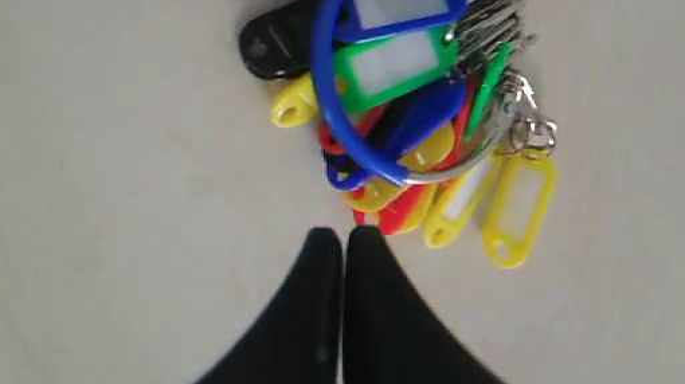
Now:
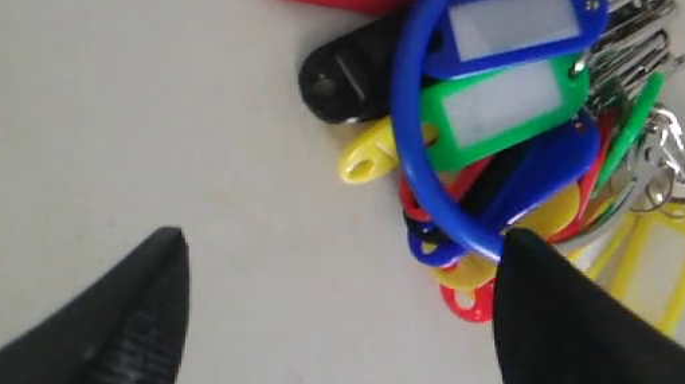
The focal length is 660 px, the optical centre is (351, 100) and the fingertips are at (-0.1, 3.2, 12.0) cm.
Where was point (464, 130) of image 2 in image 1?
[367, 82]
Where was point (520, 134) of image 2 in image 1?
[408, 86]
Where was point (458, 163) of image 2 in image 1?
[363, 107]
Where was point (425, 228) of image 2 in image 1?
[339, 160]
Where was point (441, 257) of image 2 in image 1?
[352, 182]
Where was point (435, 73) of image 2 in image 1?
[344, 38]
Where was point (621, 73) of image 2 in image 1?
[483, 45]
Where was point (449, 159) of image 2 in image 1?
[356, 104]
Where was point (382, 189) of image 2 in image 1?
[304, 132]
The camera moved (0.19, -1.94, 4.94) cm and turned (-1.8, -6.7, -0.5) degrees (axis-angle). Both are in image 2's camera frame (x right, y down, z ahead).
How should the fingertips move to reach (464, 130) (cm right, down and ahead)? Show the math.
Same point in image 1: (367, 82)
Lens distortion: small
Without the rotation = (367, 82) rotated by (1.8, 6.7, 0.5) degrees = (445, 61)
Disparity in y = 61 − 130 = -69 px
Pixels from centre = 61 − 100 = -39 px
Depth = (focal length × move down − pixels from centre × move ahead) ÷ disparity = (660 × (-1.94) − (-39) × 4.94) ÷ (-69) = (-1280.4 − (-192.66)) ÷ (-69) = -1087.74 ÷ (-69) = 15.8 cm
Right of the camera = (x − centre x) × depth ÷ focal length = (464 − 351) × 15.8 ÷ 660 = 2.7 cm
Down from the camera = (y − centre y) × depth ÷ focal length = (130 − 100) × 15.8 ÷ 660 = 0.7 cm
Offset = (right, down, depth) − fingertips = (2.7, 0.7, 15.8) − (-0.1, 3.2, 12.0) = (2.8, -2.5, 3.8) cm
Between the fingers? no
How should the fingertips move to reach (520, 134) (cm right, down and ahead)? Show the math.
Same point in image 1: (408, 86)
Lens distortion: small
Without the rotation = (408, 86) rotated by (1.8, 6.7, 0.5) degrees = (487, 66)
Disparity in y = 66 − 134 = -68 px
Pixels from centre = 66 − 100 = -34 px
Depth = (focal length × move down − pixels from centre × move ahead) ÷ disparity = (660 × (-1.94) − (-34) × 4.94) ÷ (-68) = (-1280.4 − (-167.96)) ÷ (-68) = -1112.44 ÷ (-68) = 16.4 cm
Right of the camera = (x − centre x) × depth ÷ focal length = (520 − 351) × 16.4 ÷ 660 = 4.2 cm
Down from the camera = (y − centre y) × depth ÷ focal length = (134 − 100) × 16.4 ÷ 660 = 0.8 cm
Offset = (right, down, depth) − fingertips = (4.2, 0.8, 16.4) − (-0.1, 3.2, 12.0) = (4.3, -2.4, 4.4) cm
Between the fingers? no
